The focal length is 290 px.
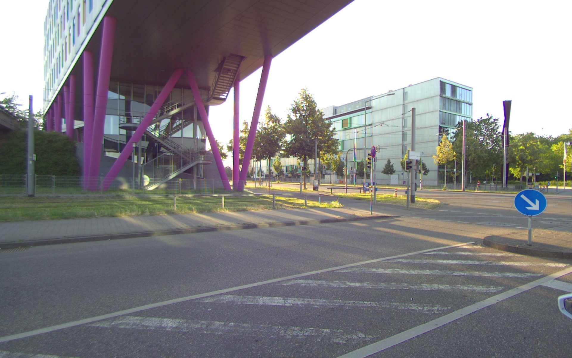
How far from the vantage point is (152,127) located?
3065 cm

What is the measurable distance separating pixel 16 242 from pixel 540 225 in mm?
15777

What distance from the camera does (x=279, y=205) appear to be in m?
15.3

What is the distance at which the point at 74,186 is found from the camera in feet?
86.6

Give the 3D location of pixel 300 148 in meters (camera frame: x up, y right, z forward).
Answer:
(4.11, 1.64, 38.00)

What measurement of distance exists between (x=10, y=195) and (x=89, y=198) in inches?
159

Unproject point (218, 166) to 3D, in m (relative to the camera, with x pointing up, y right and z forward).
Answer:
(1.48, -7.60, 31.94)

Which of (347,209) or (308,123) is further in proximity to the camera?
(308,123)

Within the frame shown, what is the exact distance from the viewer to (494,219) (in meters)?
12.2

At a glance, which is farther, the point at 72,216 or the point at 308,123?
the point at 308,123

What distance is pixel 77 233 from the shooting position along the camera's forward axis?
761 cm

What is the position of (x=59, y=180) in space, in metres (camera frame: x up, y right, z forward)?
(0.09, -21.45, 27.53)

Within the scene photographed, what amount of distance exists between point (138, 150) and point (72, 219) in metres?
22.2

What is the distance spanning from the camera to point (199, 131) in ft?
118

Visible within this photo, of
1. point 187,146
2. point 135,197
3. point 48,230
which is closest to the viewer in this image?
point 48,230

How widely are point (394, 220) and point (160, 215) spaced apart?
924 cm

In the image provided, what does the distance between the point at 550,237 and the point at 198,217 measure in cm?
1053

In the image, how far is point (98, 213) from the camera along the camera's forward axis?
1074 centimetres

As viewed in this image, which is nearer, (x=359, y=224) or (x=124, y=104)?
(x=359, y=224)

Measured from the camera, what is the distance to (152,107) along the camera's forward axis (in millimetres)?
28295

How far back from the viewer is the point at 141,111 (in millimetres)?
28599

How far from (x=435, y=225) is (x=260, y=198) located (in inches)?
506

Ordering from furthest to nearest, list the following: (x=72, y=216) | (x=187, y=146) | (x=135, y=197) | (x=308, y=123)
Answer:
(x=308, y=123) → (x=187, y=146) → (x=135, y=197) → (x=72, y=216)
